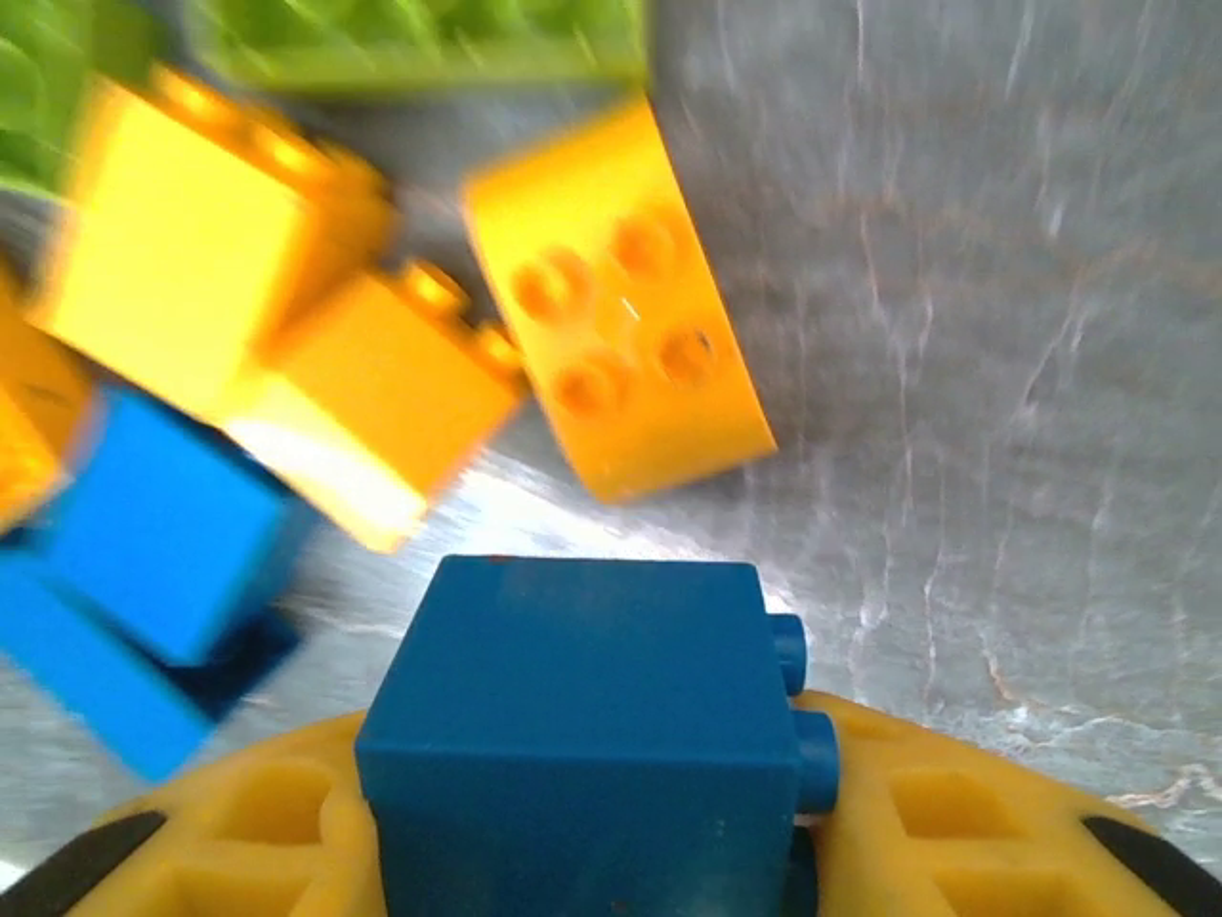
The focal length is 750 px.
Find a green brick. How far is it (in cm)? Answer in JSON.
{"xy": [291, 46], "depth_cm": 10.8}
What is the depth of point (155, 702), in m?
0.129
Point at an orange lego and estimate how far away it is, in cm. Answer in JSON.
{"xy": [587, 243], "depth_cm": 11.0}
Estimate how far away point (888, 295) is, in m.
0.125
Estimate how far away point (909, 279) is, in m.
0.124
